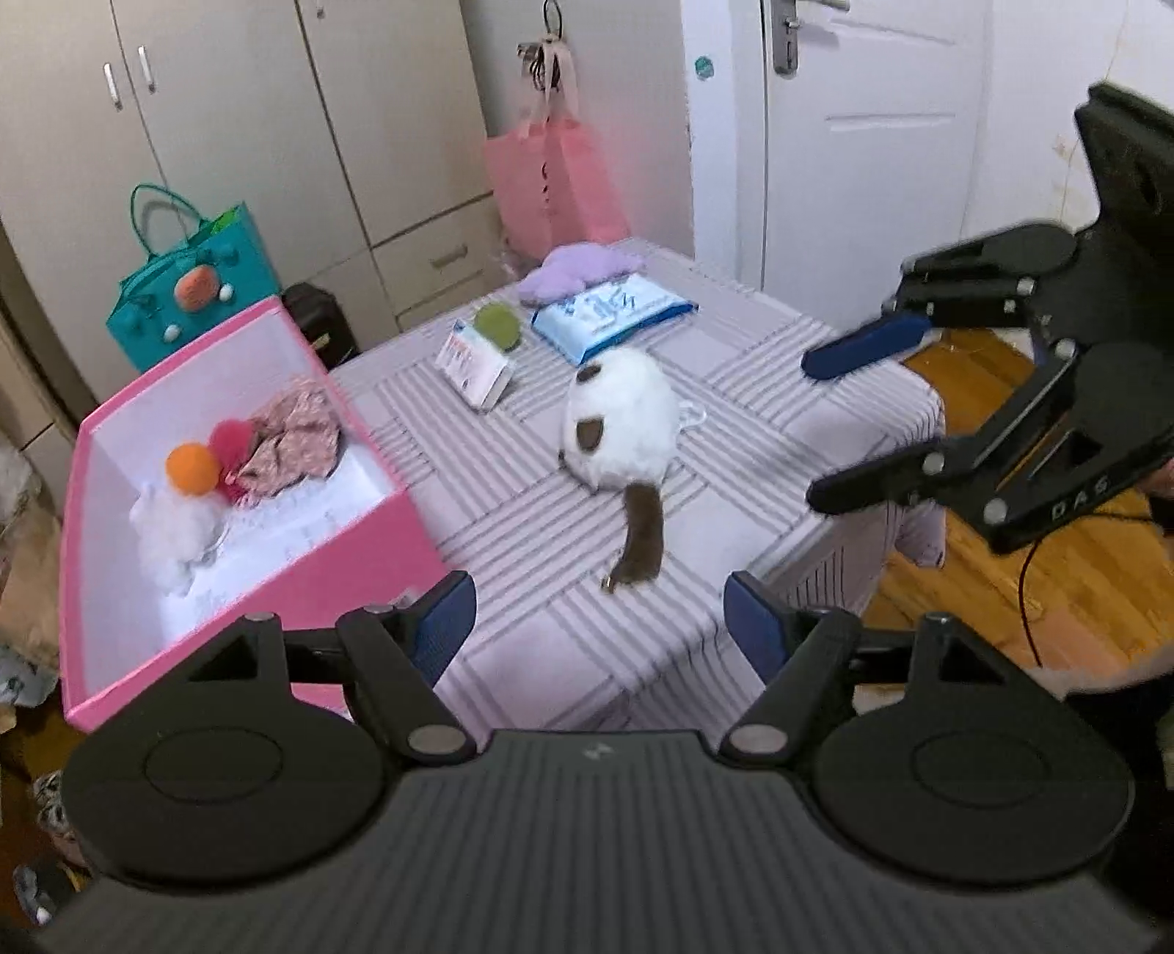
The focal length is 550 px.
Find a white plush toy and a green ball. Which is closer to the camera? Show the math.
White plush toy: at (621, 422), depth: about 30.7 cm
Green ball: at (495, 319), depth: about 44.5 cm
Depths: 30.7 < 44.5
Closer to the camera: white plush toy
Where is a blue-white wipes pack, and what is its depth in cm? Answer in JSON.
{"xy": [601, 316], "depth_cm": 45.5}
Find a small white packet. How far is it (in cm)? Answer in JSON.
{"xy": [470, 359], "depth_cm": 40.8}
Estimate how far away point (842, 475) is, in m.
0.167
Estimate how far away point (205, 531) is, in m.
0.320
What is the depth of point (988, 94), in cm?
86.0
